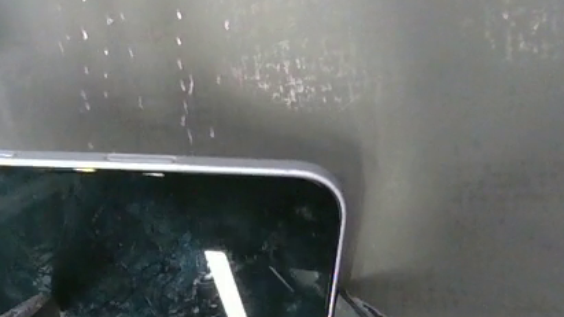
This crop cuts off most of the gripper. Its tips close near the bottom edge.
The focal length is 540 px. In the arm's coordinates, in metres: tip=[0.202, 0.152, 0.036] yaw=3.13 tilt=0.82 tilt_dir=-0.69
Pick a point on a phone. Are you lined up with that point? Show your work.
Phone: pixel (183, 268)
Going straight down, the gripper lands at: (195, 305)
Gap right in the image ~ 0.002 m
Gap up in the image ~ 0.015 m
Image right, in the arm's axes = (cos(yaw), sin(yaw)) = (cos(3.13), sin(3.13)) = (-1.000, 0.012)
Image up, in the arm's axes = (-sin(yaw), cos(yaw)) = (-0.012, -1.000)
Move = gap right * image right + gap up * image up = 0.002 * (-1.000, 0.012) + 0.015 * (-0.012, -1.000) = (-0.002, -0.015) m
New position = tip + move = (0.202, 0.152) + (-0.002, -0.015) = (0.200, 0.137) m
Distance to move = sqrt((-0.002)**2 + (-0.015)**2) = 0.015 m
Lined up (within 0.02 m)? 0.015 < 0.02, so yes
